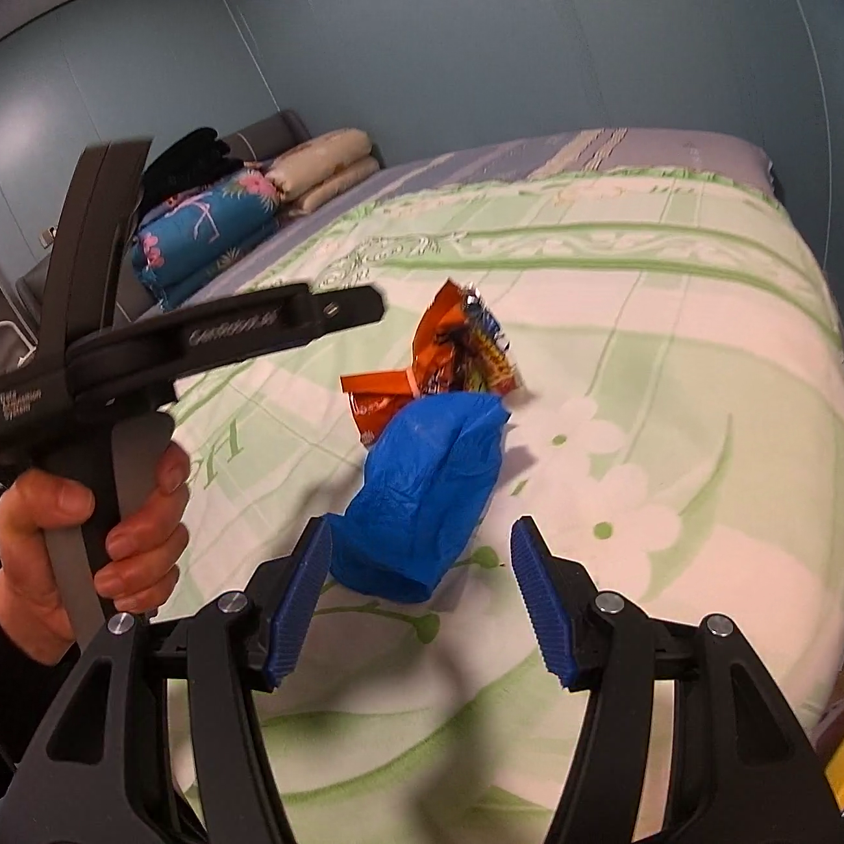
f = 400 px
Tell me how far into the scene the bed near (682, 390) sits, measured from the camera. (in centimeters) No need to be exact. 19cm.
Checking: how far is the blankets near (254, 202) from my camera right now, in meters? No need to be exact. 1.31m.
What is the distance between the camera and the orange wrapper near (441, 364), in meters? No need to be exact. 0.26m.
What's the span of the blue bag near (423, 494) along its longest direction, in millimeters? 126mm.
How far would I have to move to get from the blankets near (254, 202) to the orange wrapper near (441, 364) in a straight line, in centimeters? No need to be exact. 150cm.
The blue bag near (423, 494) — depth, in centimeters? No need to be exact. 20cm.
